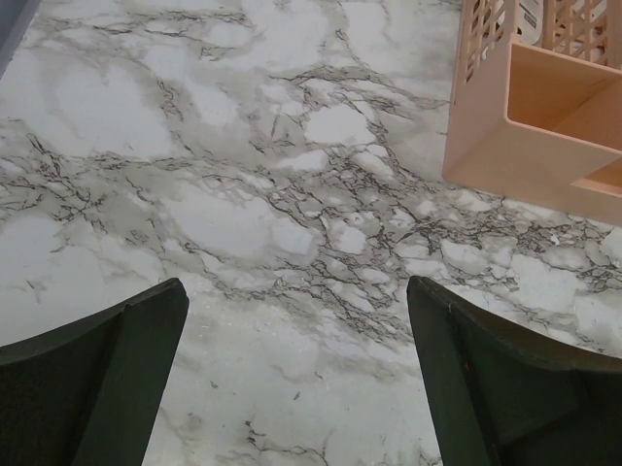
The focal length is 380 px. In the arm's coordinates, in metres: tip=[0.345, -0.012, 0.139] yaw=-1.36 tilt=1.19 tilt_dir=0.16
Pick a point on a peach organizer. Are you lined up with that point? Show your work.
Peach organizer: pixel (535, 138)
Spot straight below the gripper: (282, 319)
Offset right in the picture ≈ 0.153 m
Offset up in the picture ≈ 0.104 m
Picture right, in the arm's axes = (cos(yaw), sin(yaw)) = (cos(-1.36), sin(-1.36)) = (0.209, -0.978)
Picture up, in the arm's axes = (-sin(yaw), cos(yaw)) = (0.978, 0.209)
Move = offset right * picture right + offset up * picture up = 0.153 * (0.209, -0.978) + 0.104 * (0.978, 0.209) = (0.134, -0.128) m
New position = tip + move = (0.345, -0.012) + (0.134, -0.128) = (0.479, -0.140) m
Distance to move = sqrt(0.134^2 + (-0.128)^2) = 0.185 m
Lined up (within 0.02 m)? 0.185 >= 0.02, so no
